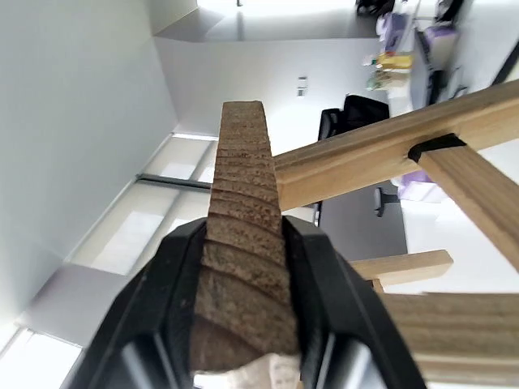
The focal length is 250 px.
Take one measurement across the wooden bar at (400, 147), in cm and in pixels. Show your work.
Real span ≈ 4.1 cm
Endpoints: (391, 119), (408, 172)
Span in the image = √((408 - 391)² + (172 - 119)²) = 56 px
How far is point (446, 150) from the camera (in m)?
0.150
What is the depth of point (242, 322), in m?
0.075
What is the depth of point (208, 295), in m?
0.081
